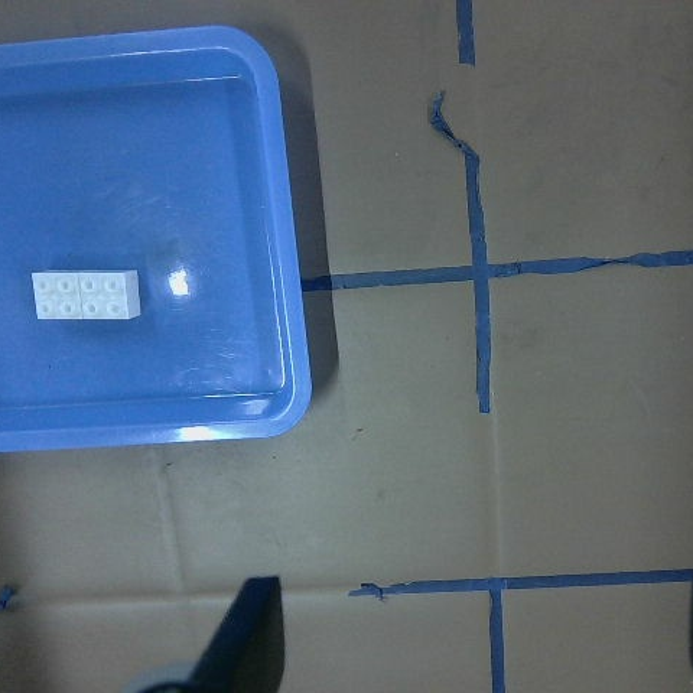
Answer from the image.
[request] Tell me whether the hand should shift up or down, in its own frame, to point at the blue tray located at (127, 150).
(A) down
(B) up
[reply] B
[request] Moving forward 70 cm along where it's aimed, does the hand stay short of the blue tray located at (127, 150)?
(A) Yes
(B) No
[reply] B
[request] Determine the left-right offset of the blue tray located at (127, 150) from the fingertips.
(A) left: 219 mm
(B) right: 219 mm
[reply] A
